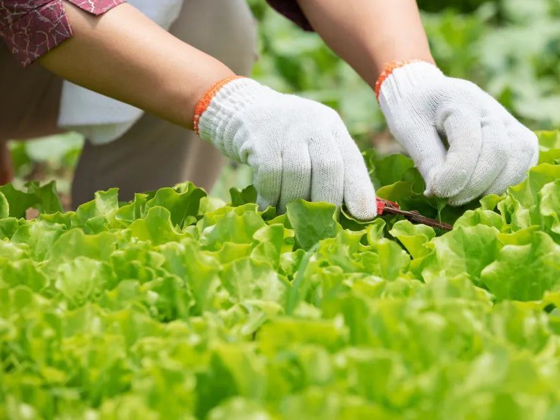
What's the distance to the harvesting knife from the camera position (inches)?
44.2 inches.
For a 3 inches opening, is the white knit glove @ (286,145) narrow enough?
No.
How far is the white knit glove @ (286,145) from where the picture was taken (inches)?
42.7 inches.
